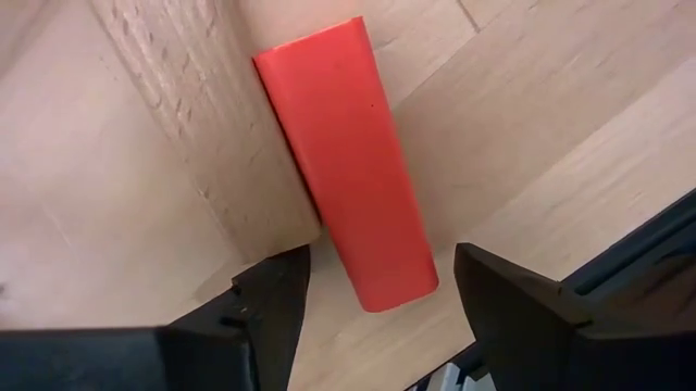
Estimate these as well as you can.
Estimate the true distance between the red block located at (348, 163) and the tan block located at (175, 99). I need it in millimetres.

39mm.

Depth check: is the red block located at (348, 163) in front of the spot at pixel (597, 147) from the camera's point of view? Yes or no?

Yes.

Depth of the tan block located at (175, 99) from the viewer in millimetres?

75mm.

How much distance separates the camera from the spot at pixel (517, 71) in millimetres?

87mm.

Tell me how far into the scene the spot at pixel (591, 168) sits, measured from the camera. I need it in millimetres.

102mm.

Please determine whether the spot at pixel (476, 251) is closer to the camera than the spot at pixel (349, 35). Yes or no?

No.

Compute the norm of the vector from the spot at pixel (476, 251) to the spot at pixel (86, 24). I need it in millimetres.

103mm.

Depth to the spot at pixel (680, 165), please. I need it in millimetres.

106mm.

